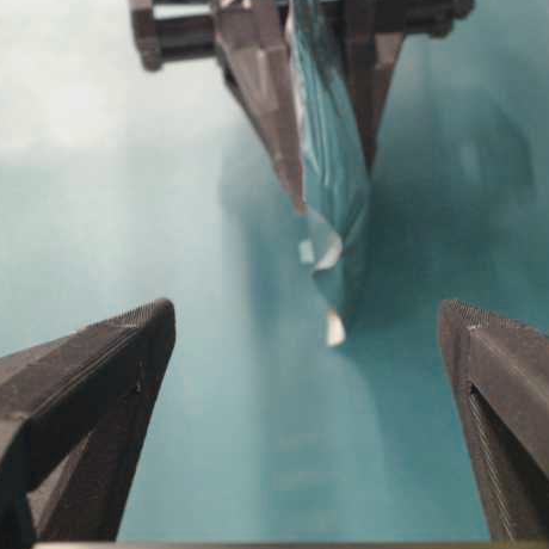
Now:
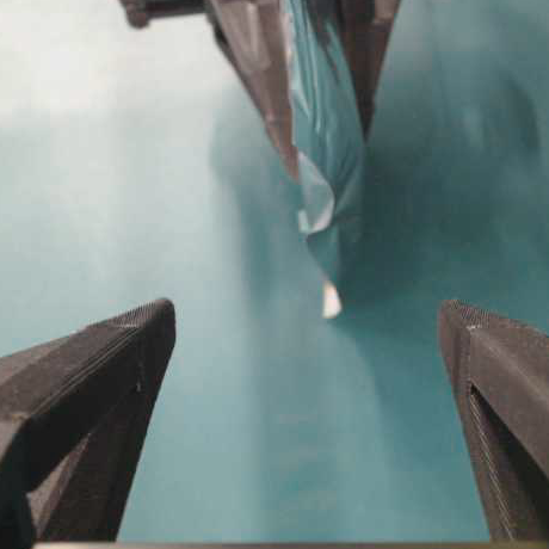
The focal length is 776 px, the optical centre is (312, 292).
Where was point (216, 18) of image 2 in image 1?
[227, 62]
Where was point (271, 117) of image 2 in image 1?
[279, 156]
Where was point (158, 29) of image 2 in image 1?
[170, 72]
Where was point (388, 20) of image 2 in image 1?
[389, 66]
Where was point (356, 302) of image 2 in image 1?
[359, 331]
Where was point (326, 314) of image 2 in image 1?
[330, 342]
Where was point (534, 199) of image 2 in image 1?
[528, 232]
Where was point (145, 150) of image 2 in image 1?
[154, 183]
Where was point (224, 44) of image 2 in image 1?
[235, 87]
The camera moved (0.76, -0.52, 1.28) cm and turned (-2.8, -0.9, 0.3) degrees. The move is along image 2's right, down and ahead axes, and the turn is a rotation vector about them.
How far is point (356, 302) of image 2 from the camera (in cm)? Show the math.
In image 1: (359, 331)
Lens distortion: small
With the camera's turn undone = (359, 331) rotated by (2.8, 0.9, -0.3) degrees = (371, 293)
Disparity in x = 371 - 356 = 15 px
Pixels from centre = 371 - 312 = 59 px
Depth = (focal length · move right - pixels from centre · move ahead) / disparity = (776 · 0.76 - 59 · 1.28) / 15 = (589.76 - 75.52) / 15 = 514.24 / 15 = 34.3 cm
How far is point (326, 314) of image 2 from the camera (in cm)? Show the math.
In image 1: (330, 342)
Lens distortion: small
With the camera's turn undone = (330, 342) rotated by (2.8, 0.9, -0.3) degrees = (342, 304)
Disparity in x = 342 - 326 = 16 px
Pixels from centre = 342 - 312 = 30 px
Depth = (focal length · move right - pixels from centre · move ahead) / disparity = (776 · 0.76 - 30 · 1.28) / 16 = (589.76 - 38.4) / 16 = 551.36 / 16 = 34.5 cm
